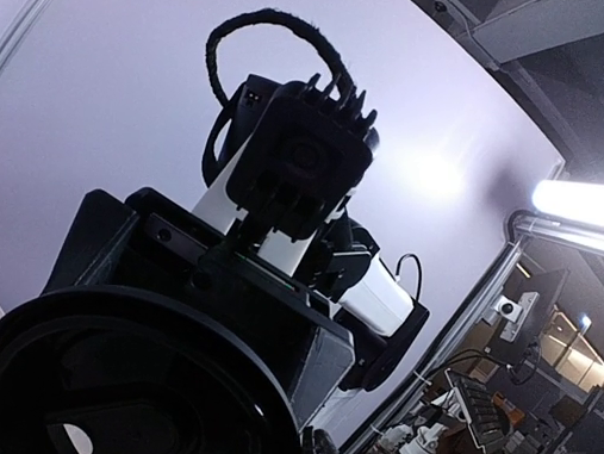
i need the depth for the point at (49, 170)
about 649 mm
Report the depth value at the point at (100, 69).
about 639 mm
Where along the depth axis is the point at (161, 433), counting from the camera?
about 97 mm
distance from camera to the point at (433, 296)?
about 789 mm
Looking at this photo, is the point at (592, 294) or the point at (422, 242) farther from where the picture was taken?
the point at (592, 294)
Please estimate how far the point at (45, 250) lies from the point at (592, 294).
about 4602 mm
